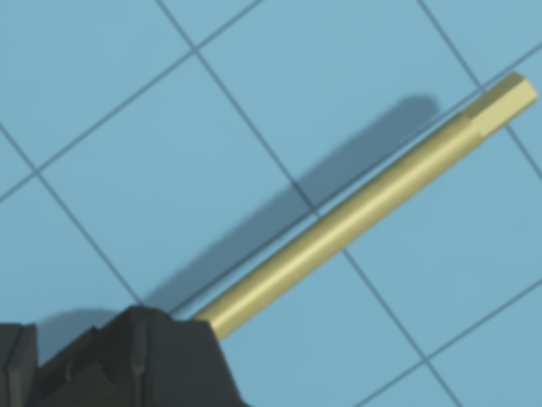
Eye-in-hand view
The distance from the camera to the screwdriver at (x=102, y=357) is 13.7 cm.
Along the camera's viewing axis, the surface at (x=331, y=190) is 15.4 cm out.
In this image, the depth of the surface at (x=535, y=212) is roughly 15.8 cm.
